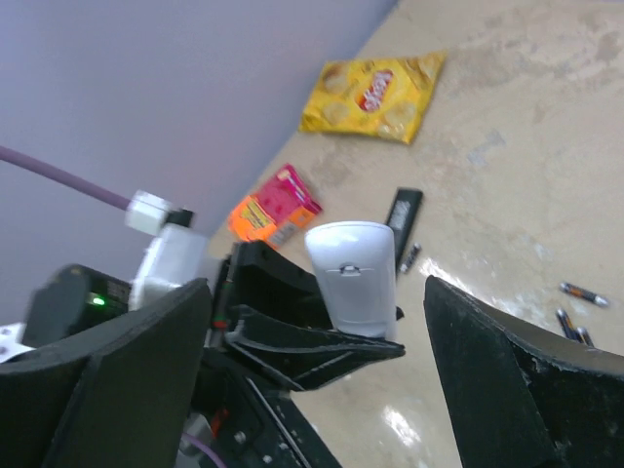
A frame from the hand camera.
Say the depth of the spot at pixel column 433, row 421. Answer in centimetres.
42.5 centimetres
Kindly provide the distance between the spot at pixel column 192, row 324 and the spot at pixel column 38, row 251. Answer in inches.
24.3 inches
